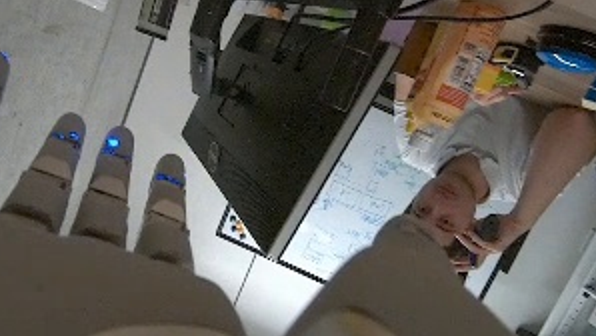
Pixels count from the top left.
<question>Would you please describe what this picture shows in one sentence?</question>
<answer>Robot fingers with blue lights reach into a tilted, upside-down view of a room with the back of a black monitor, a whiteboard with blue writing, and a person in a light-coloured T-shirt holding a hand near their head.</answer>
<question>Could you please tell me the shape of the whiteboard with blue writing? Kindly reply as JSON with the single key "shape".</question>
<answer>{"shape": "rectangular"}</answer>
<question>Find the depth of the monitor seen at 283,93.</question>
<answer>The distance from the camera to the monitor seen at 283,93 is 0.846 m.</answer>
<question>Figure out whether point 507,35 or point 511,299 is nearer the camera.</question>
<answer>Looking at point 511,299 and point 507,35, the camera sits closer to point 507,35.</answer>
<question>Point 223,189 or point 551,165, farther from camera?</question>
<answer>Out of point 223,189 and point 551,165, the one further from the camera is point 551,165.</answer>
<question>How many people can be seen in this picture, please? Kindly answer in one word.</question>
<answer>One</answer>
